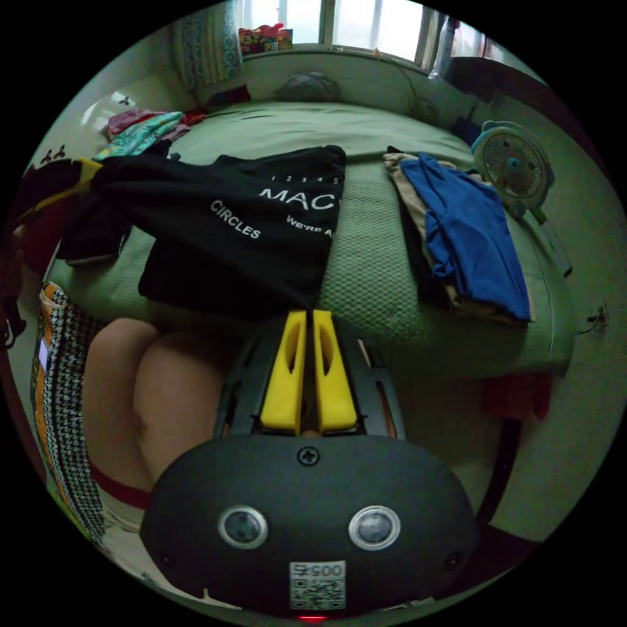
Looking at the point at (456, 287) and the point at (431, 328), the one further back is the point at (431, 328).
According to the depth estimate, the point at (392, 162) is 0.302 m from the camera.
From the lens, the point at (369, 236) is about 0.273 m away.
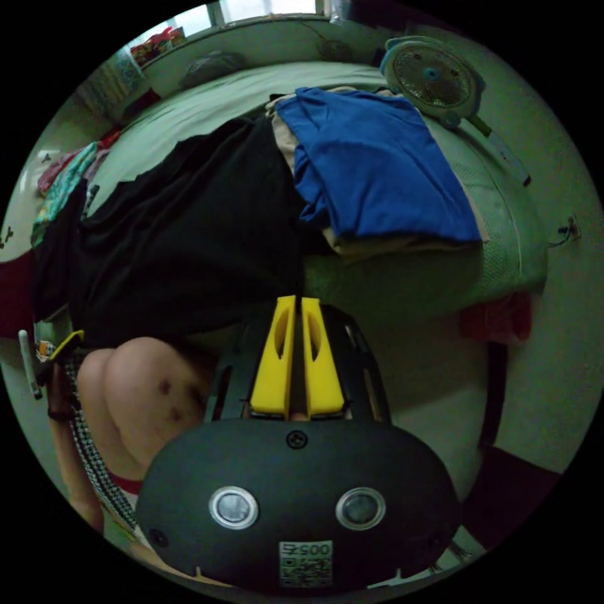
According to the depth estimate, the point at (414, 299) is 0.226 m from the camera.
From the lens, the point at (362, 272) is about 0.206 m away.
